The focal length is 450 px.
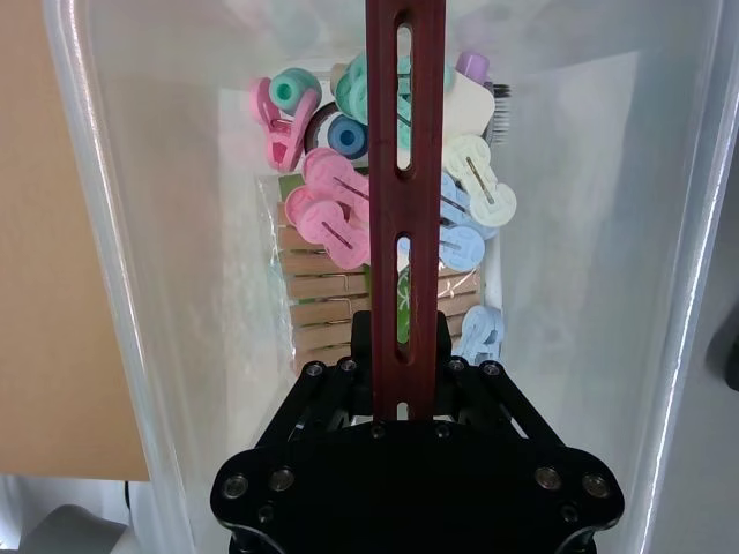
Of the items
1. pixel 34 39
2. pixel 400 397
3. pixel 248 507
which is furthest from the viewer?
pixel 34 39

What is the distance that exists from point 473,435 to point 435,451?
1.2cm

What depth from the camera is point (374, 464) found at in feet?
0.372

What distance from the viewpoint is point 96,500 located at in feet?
2.012

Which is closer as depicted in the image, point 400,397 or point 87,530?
point 400,397

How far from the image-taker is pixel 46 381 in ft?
1.422

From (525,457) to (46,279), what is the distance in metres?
0.442

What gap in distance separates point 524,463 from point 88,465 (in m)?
0.496

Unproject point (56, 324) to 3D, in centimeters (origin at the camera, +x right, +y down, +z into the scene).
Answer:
(-29.0, 4.4, 41.7)

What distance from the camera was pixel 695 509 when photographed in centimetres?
101.9

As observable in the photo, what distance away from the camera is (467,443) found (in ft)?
0.391

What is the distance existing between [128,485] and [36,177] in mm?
452

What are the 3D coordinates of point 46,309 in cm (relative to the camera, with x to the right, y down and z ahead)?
(-29.5, 3.0, 41.3)

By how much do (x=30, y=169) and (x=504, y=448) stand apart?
1.419 feet

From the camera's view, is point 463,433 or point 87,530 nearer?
point 463,433

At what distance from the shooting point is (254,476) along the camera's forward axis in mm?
111

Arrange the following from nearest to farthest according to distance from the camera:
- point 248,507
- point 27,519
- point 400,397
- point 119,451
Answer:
1. point 248,507
2. point 400,397
3. point 119,451
4. point 27,519

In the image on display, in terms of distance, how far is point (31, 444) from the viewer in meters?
0.452

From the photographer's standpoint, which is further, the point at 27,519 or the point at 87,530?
the point at 27,519

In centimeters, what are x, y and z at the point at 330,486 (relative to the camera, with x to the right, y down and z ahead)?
(-0.9, 5.0, 10.8)

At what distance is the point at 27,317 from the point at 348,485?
43.7 centimetres

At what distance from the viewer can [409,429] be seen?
0.123 m

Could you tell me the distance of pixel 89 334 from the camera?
420 mm
